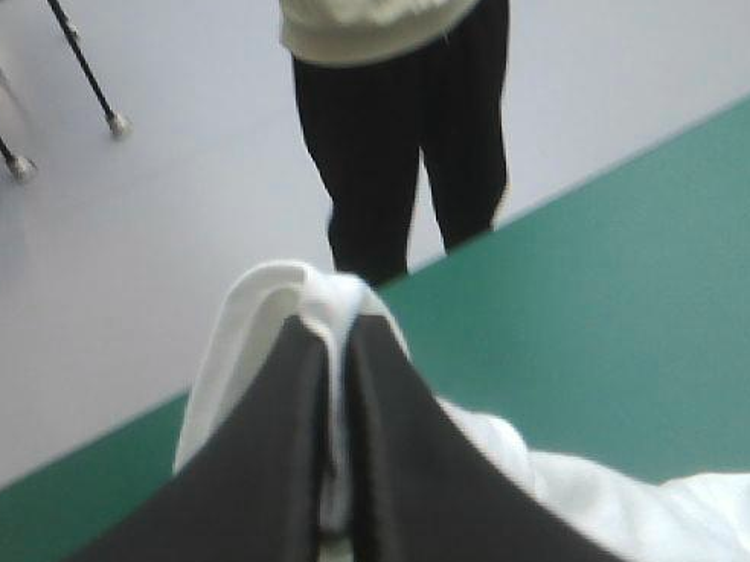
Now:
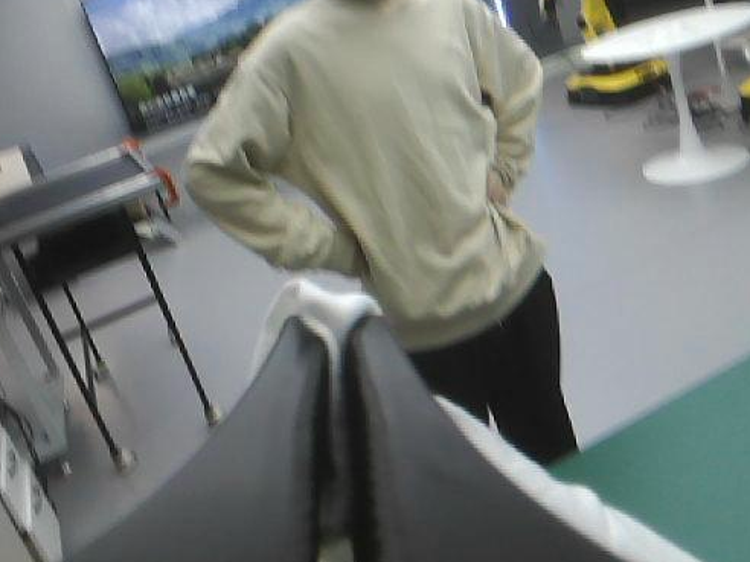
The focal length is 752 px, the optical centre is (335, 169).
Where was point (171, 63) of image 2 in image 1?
out of view
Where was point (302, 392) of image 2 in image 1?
on the gripper
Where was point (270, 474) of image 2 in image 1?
on the gripper
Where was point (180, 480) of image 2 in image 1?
on the gripper
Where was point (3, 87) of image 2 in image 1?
out of view
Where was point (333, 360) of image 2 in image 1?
on the gripper
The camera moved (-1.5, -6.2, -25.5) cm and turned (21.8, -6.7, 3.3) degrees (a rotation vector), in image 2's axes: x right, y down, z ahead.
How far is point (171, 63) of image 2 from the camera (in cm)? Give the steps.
Match in image 1: out of view, so can't triangulate
Depth ≈ 521.3 cm
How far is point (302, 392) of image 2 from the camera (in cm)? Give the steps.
Match in image 1: it moves with the camera, so can't triangulate
Depth ≈ 9.1 cm
